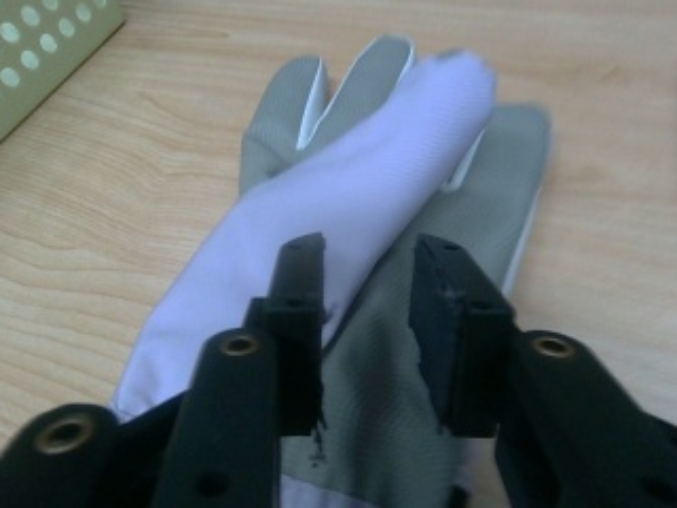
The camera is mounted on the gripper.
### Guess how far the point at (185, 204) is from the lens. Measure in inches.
7.8 in

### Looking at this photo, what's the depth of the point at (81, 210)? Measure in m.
0.202 m

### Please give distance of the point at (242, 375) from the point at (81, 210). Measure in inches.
7.0 in

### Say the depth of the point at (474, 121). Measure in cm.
13.0 cm

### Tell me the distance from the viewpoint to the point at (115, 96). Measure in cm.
24.6 cm

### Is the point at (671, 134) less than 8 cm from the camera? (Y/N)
N

